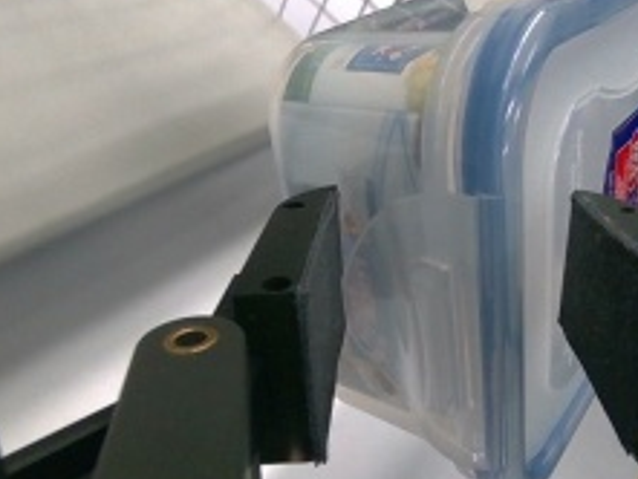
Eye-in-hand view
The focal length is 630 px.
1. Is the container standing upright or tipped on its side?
Tipped on its side
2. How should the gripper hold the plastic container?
Close the fingers gently on its sides so the thin plastic doesn't bend or slip.
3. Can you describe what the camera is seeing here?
A clear plastic container with a blue seal is tipped on its side between two dark gripper fingers. Part of a red and blue label shows at the right edge. The surroundings are pale, with some white wire mesh at the top.
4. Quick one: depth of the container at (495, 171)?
95 mm.
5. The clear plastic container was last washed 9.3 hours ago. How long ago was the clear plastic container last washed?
It was last washed 9.3 hours ago.
